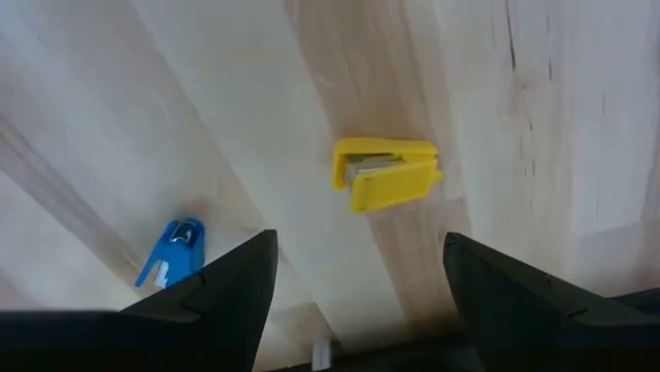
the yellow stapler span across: 25 millimetres
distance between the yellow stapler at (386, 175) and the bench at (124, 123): 96 millimetres
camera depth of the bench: 121 millimetres
